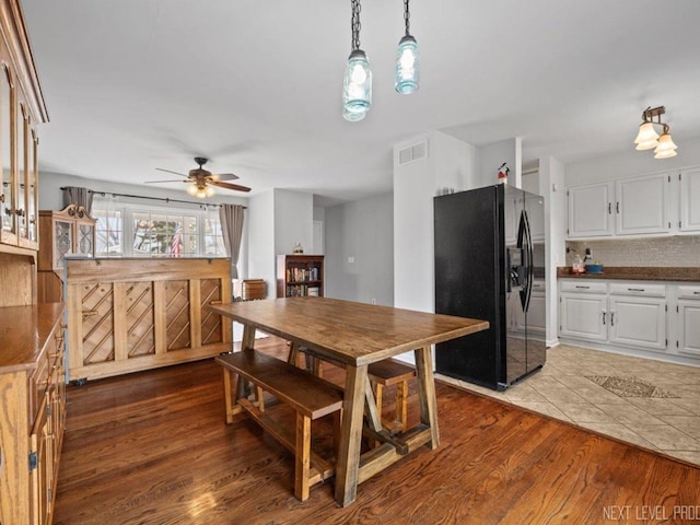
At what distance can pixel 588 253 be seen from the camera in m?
4.52

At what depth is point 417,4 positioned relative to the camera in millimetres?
1685

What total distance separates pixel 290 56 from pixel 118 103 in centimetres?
163

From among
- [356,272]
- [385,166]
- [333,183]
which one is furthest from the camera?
[356,272]

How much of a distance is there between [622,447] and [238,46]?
3.39m

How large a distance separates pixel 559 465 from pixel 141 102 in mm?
3892

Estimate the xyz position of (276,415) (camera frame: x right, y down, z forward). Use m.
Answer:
(-0.54, 1.11, 2.40)

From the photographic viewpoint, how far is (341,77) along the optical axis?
2.37 metres

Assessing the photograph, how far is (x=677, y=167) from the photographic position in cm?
367

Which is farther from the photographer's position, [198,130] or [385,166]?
[385,166]

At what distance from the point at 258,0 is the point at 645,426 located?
354cm

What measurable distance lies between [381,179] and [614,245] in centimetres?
336

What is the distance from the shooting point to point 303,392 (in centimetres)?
170

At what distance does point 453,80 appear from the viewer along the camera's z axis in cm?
240

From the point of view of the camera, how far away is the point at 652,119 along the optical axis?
3082mm

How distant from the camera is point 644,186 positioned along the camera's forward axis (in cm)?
387

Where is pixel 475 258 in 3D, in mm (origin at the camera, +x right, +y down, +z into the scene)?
(1145, -35, 3008)

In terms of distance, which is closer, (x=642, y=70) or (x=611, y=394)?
(x=642, y=70)

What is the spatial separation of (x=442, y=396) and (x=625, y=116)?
3032 millimetres

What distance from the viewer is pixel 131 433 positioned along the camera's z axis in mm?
2199

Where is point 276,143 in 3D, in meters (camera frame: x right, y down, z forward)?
(-0.84, -1.34, 3.73)

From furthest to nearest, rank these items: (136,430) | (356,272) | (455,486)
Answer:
(356,272), (136,430), (455,486)
